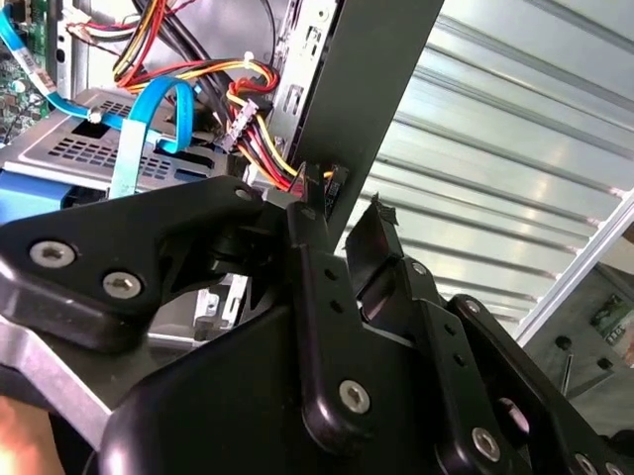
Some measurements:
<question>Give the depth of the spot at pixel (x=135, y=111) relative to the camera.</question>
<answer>15 centimetres</answer>
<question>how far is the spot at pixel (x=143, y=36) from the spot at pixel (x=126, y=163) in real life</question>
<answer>12 centimetres</answer>
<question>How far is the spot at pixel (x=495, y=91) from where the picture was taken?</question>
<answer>35 centimetres</answer>
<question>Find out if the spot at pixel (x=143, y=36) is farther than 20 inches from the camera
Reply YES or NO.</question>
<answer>NO</answer>
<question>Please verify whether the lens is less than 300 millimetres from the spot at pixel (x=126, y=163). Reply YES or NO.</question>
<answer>YES</answer>
